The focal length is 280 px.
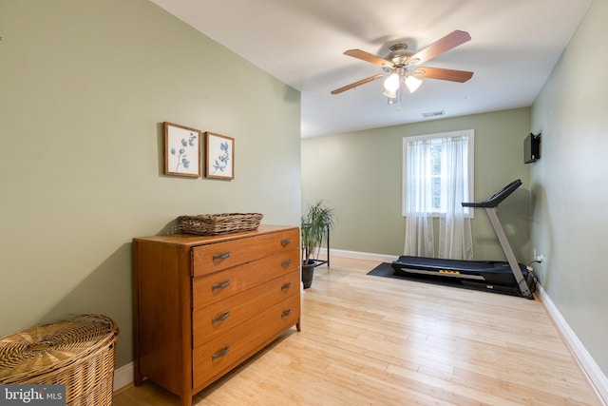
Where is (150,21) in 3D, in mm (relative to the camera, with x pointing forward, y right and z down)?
(1844, -1001, -1184)

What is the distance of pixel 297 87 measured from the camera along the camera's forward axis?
321 centimetres

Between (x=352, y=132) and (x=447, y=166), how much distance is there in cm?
180

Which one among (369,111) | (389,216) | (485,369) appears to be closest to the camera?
(485,369)

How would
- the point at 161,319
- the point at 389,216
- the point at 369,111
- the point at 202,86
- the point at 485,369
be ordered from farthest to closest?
the point at 389,216 > the point at 369,111 > the point at 202,86 > the point at 485,369 > the point at 161,319

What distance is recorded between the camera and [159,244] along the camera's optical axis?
1572 mm

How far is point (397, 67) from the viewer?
2350 mm

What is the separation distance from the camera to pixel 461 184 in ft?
14.3

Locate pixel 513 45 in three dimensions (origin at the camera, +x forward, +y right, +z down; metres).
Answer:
(2.33, 1.73, -1.30)

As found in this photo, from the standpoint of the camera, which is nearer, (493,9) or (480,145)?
(493,9)

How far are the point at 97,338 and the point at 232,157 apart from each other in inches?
61.6

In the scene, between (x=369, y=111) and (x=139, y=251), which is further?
(x=369, y=111)

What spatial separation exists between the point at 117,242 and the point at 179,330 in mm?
650

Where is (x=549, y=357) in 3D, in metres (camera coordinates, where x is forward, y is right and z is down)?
(1.99, 1.73, 1.09)

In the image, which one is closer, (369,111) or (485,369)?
(485,369)

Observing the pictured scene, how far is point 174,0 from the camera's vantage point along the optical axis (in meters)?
1.83

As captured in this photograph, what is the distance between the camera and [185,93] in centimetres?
206

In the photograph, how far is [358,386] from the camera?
66.7 inches

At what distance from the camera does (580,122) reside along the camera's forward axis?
2053 millimetres

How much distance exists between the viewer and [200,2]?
1.85 meters

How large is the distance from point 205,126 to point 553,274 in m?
3.48

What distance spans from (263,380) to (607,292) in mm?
2049

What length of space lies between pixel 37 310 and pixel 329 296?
2560 millimetres
